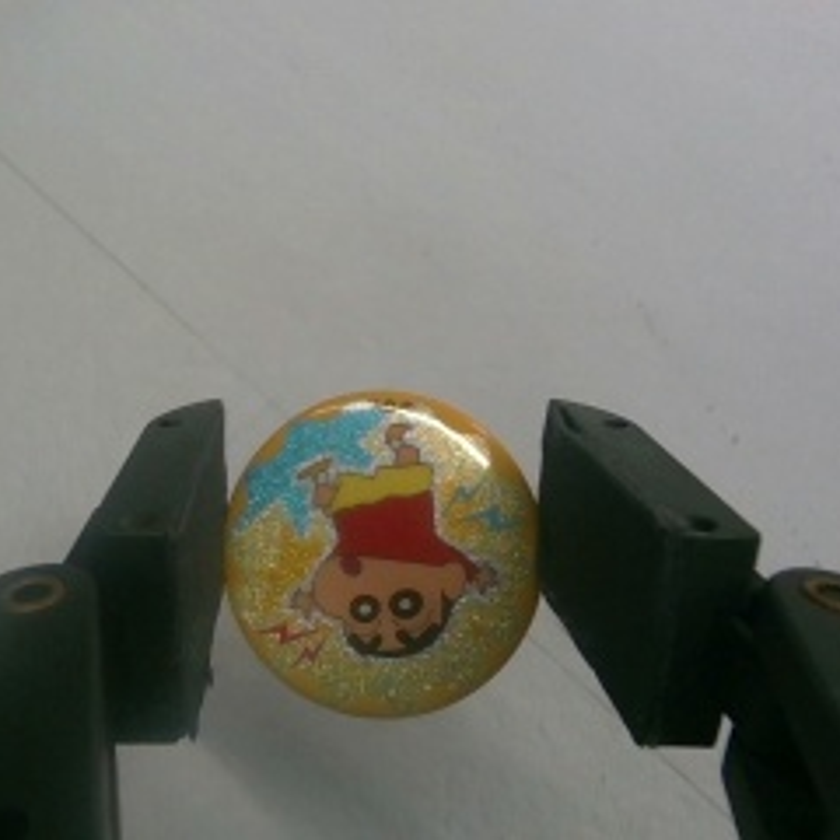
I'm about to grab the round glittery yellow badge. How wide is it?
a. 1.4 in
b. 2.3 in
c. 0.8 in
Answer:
a. 1.4 in
